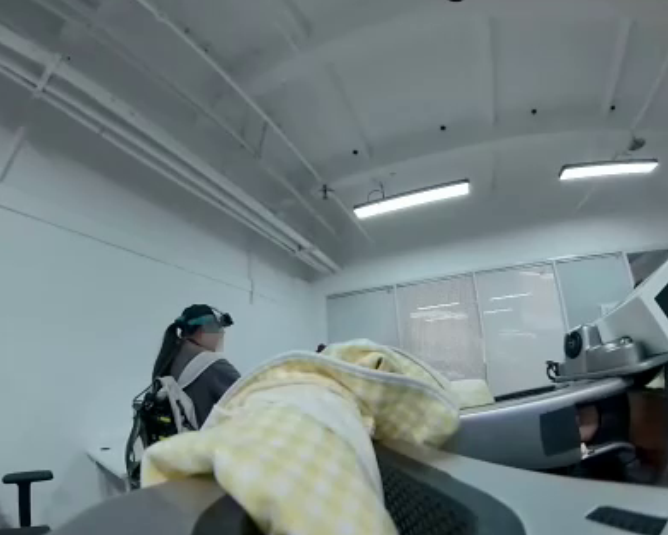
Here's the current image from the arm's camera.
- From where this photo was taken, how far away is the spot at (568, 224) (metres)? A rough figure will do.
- About 2.60 metres.
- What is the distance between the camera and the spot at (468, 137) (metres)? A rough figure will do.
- About 2.44 metres.
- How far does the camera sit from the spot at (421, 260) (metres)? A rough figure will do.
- About 3.27 metres.
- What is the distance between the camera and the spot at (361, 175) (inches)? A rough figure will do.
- About 114 inches.
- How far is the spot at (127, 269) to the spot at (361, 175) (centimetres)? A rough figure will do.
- About 241 centimetres.
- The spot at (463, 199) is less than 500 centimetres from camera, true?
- Yes.
